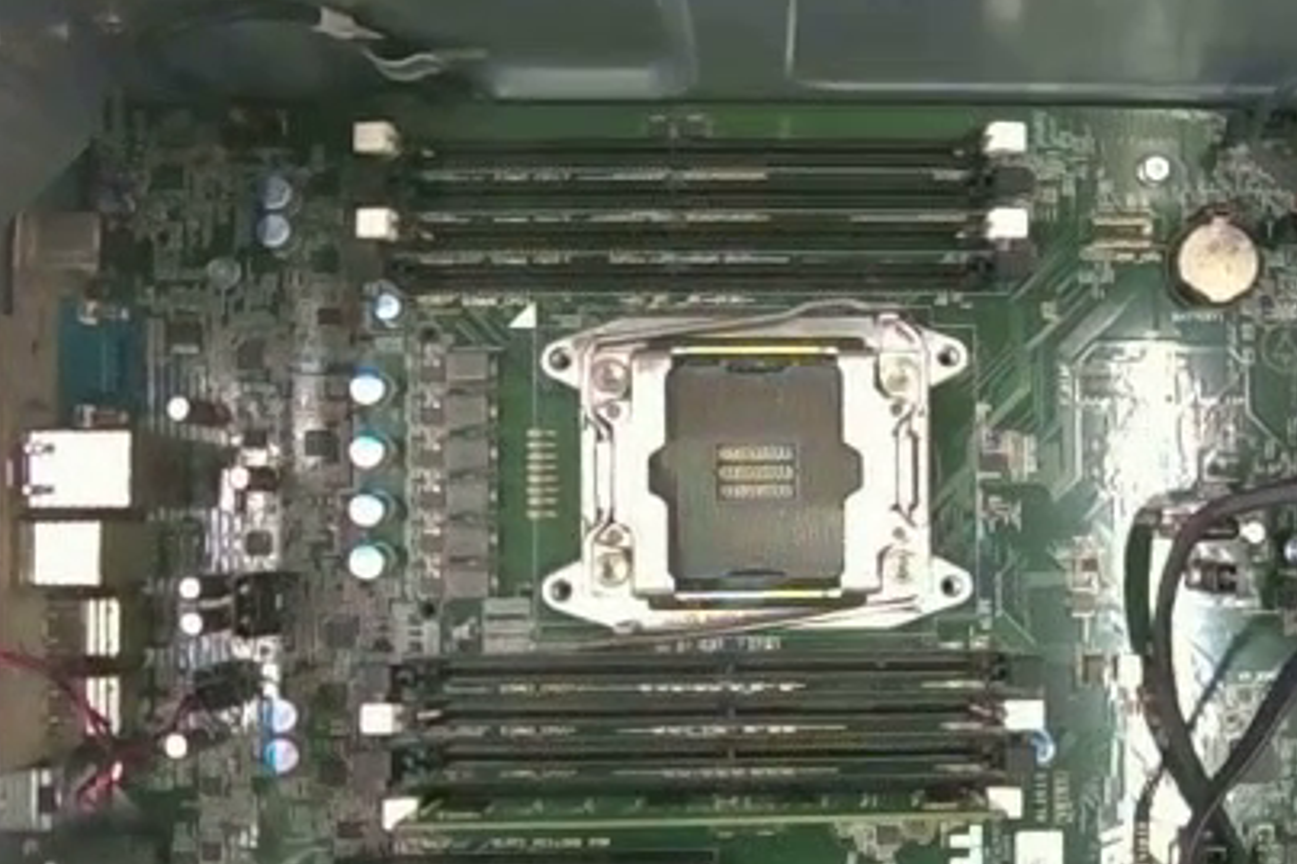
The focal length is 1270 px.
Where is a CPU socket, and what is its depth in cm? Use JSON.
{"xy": [756, 451], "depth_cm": 30.7}
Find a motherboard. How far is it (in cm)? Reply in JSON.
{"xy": [598, 582], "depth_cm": 30.2}
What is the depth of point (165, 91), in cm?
29.2
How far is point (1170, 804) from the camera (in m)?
0.310
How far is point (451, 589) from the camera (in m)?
0.304
